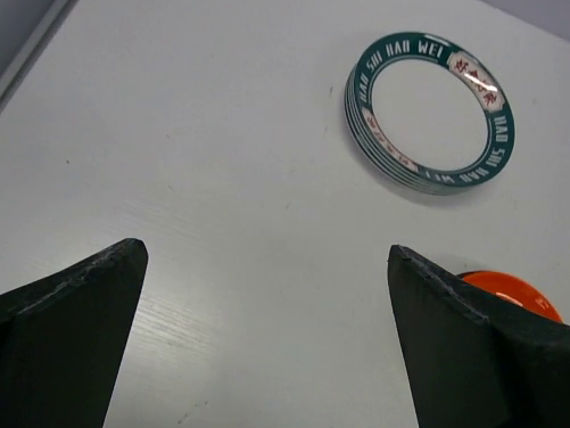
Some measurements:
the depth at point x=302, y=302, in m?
0.423

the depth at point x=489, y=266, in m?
0.489

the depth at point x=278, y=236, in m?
0.440

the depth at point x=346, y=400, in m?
0.403

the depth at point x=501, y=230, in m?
0.510

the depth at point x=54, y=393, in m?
0.093

